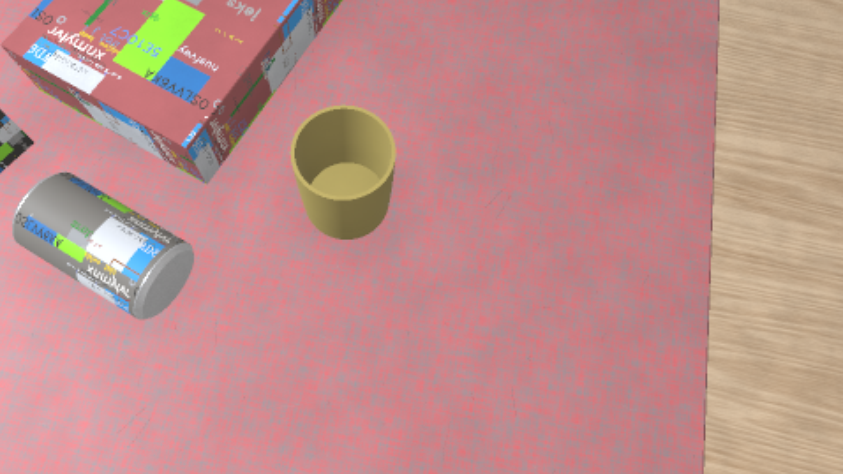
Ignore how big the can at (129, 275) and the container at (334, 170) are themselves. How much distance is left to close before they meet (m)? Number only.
0.092
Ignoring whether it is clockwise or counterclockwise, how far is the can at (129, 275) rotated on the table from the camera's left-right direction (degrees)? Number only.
29
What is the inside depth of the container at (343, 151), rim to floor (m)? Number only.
0.093
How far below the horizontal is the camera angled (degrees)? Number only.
71
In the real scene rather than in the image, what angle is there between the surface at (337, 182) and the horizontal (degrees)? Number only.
0
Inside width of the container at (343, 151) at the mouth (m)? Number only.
0.070
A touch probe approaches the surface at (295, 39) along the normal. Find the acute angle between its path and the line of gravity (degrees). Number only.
90
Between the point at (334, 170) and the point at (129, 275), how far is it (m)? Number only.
0.188
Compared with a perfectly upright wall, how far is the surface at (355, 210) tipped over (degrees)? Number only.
1
